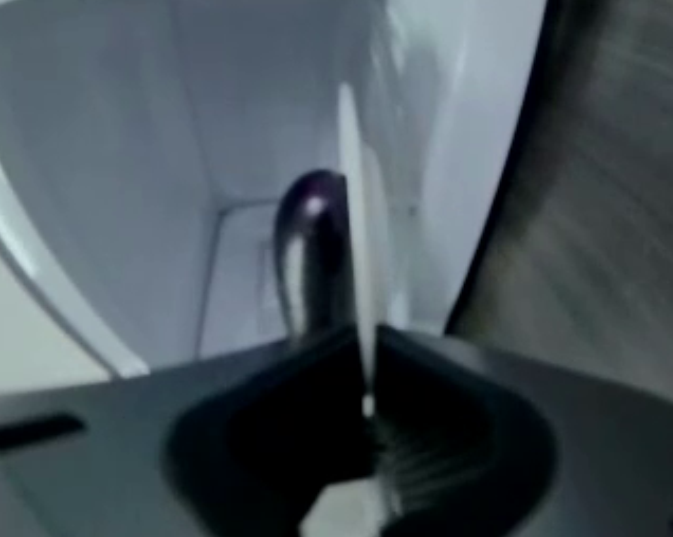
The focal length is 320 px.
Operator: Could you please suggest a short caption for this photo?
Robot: Gripper above an eggplant in a white container
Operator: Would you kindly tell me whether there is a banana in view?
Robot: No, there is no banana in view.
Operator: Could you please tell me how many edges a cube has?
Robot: A cube has twelve edges.
Operator: how far away is pixel (640,294) from the camera in this shot
Roughly is fine.
Robot: Somewhere near 8 cm.
Operator: Can you tell how far pixel (621,284) is from the camera? Roughly is fine.
Robot: The camera is 9 cm from pixel (621,284).
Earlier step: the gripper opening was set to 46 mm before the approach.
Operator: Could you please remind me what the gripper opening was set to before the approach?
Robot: 46 mm
Operator: Compared with the eggplant located at (307,246), is pixel (616,235) farther from the camera? (Y/N)
Robot: N.
Operator: Which lies at a shorter distance from the camera: pixel (441,225) or pixel (504,339)?
Robot: The closer one is pixel (441,225).
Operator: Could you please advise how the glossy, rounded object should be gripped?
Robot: Please grip it gently but securely around its middle, as its smooth skin could slip or bruise.
